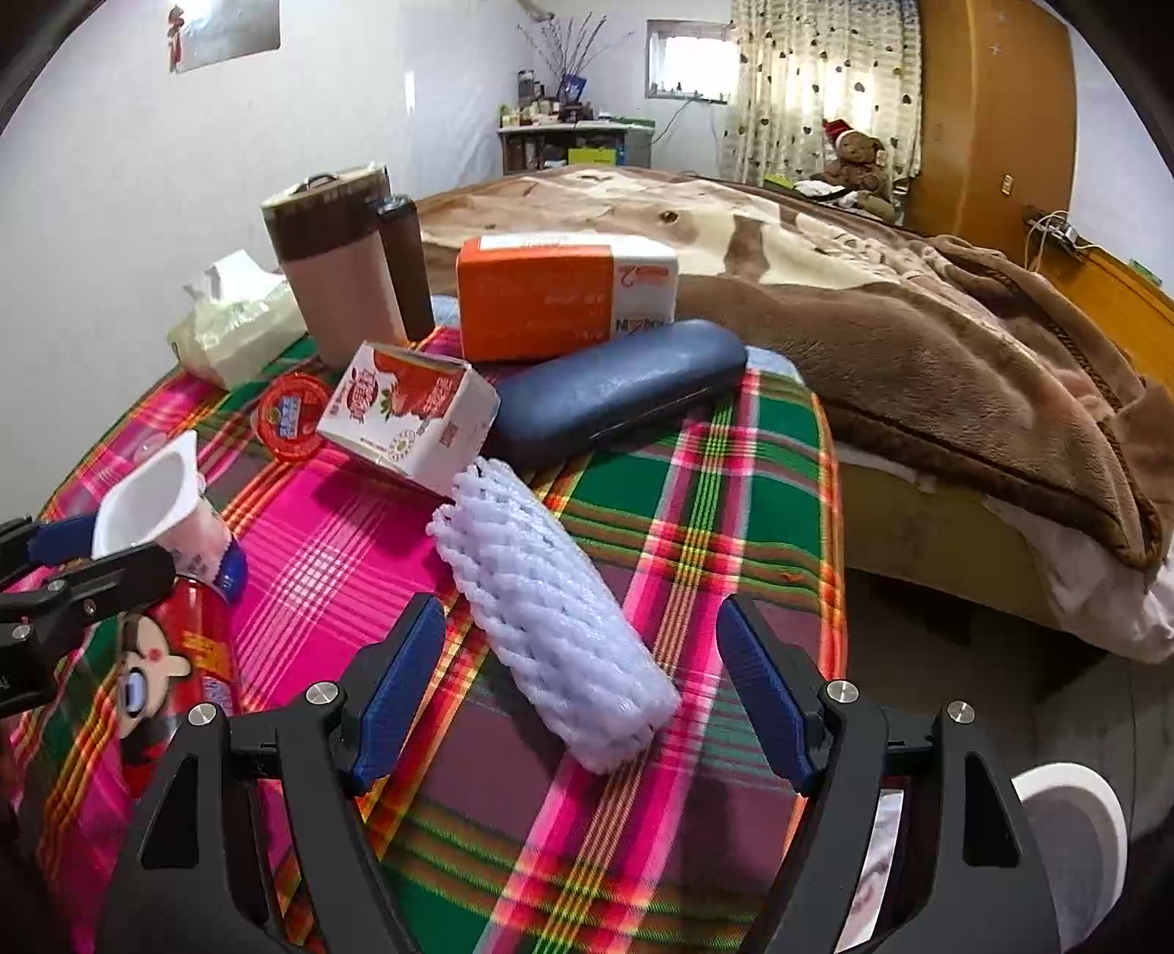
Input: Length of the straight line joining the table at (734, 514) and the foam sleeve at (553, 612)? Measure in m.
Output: 0.097 meters
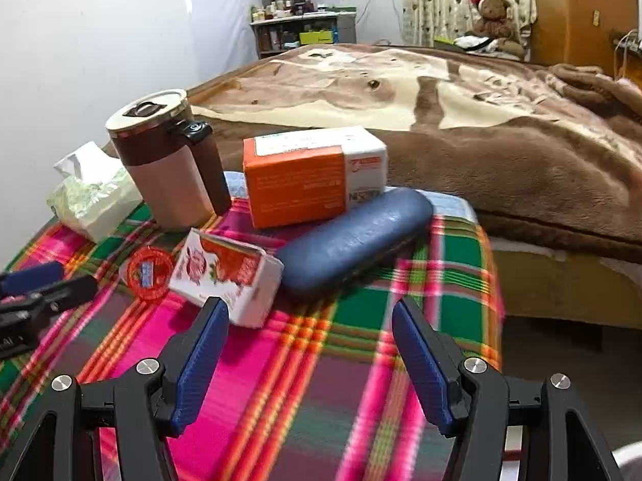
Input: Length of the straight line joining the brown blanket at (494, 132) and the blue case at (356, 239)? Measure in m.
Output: 0.417 meters
